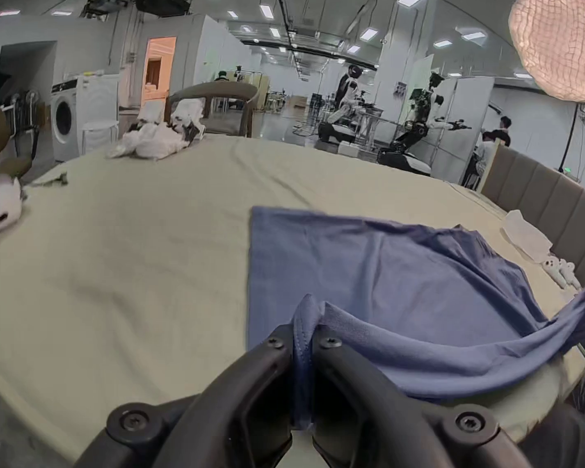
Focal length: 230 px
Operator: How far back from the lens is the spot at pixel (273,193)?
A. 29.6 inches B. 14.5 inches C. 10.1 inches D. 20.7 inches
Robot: D
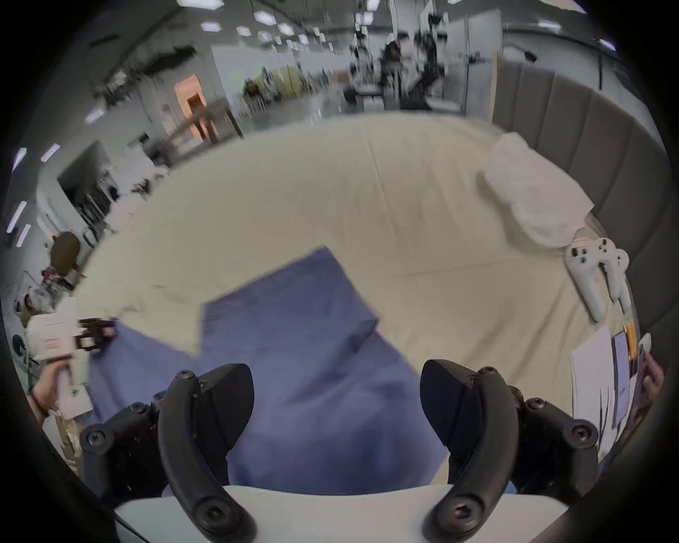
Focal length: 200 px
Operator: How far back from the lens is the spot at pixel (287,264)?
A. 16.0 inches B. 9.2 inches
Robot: B
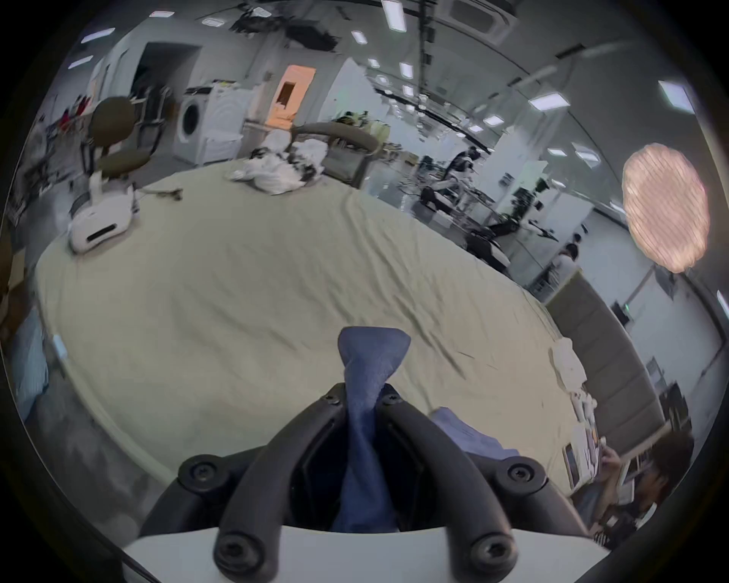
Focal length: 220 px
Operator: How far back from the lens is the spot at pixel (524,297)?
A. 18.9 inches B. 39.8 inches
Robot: B
